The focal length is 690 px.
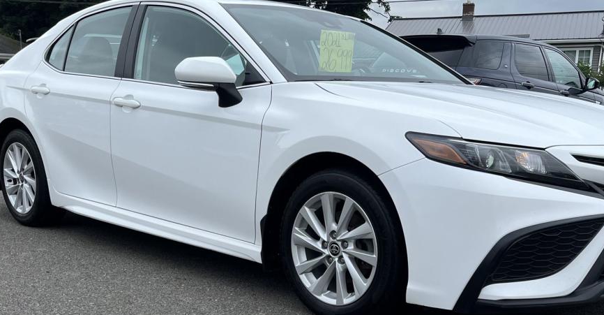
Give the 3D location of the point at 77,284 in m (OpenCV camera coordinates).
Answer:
(-1.20, 0.68, 3.76)

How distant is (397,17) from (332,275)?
44.1 m

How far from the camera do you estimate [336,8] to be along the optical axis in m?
42.0

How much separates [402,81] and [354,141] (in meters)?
1.00

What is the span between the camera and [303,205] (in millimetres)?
3181

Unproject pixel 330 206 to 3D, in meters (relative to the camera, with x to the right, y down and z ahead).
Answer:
(0.13, 0.22, 3.09)

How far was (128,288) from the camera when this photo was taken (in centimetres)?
371

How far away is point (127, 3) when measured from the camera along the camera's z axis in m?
4.43

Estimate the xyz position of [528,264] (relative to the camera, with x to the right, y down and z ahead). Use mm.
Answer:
(868, 409, 2634)

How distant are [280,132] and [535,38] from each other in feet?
135

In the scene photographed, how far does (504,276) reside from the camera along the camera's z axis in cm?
264

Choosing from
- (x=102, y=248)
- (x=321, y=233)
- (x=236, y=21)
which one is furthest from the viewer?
(x=102, y=248)

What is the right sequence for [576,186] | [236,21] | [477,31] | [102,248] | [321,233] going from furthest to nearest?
[477,31] → [102,248] → [236,21] → [321,233] → [576,186]

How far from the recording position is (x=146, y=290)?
12.0ft

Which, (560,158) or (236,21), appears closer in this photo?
(560,158)

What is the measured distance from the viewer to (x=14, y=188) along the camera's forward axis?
17.0ft

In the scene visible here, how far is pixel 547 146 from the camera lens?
2.65 metres

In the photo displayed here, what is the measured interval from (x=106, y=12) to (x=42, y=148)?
101cm

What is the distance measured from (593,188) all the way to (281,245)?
4.70 ft

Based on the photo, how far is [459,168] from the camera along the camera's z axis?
265 cm

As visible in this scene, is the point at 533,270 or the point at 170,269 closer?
the point at 533,270

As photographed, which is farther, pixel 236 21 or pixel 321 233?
pixel 236 21

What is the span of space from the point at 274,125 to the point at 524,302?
4.49ft
